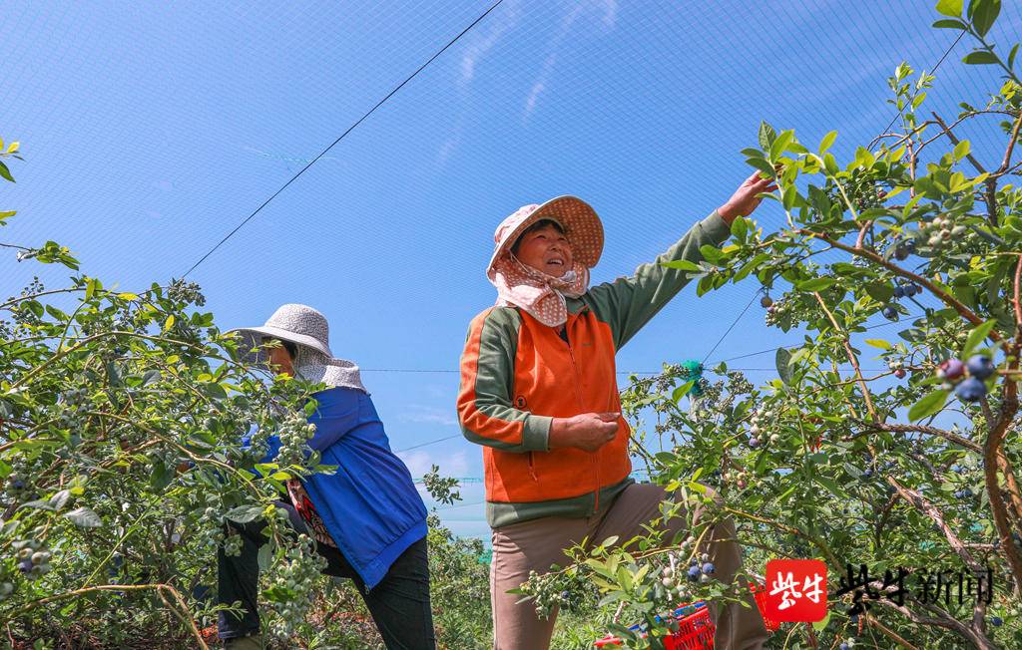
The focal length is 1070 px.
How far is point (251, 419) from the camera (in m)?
2.19
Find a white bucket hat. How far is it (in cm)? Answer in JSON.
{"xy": [305, 344], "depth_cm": 301.9}
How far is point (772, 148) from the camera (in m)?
1.75
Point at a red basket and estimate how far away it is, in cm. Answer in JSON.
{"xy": [698, 625], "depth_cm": 242.0}
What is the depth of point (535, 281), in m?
2.64
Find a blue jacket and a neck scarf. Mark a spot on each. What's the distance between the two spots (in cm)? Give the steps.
Blue jacket: pixel (360, 484), depth ~ 285.1 cm
Neck scarf: pixel (538, 289), depth ~ 258.3 cm
Offset across the image ~ 68.8 cm
Depth offset = 285.1 - 258.3 = 26.8 cm
Total distance = sqrt(offset across the image**2 + depth offset**2) = sqrt(68.8**2 + 26.8**2) = 73.8 cm
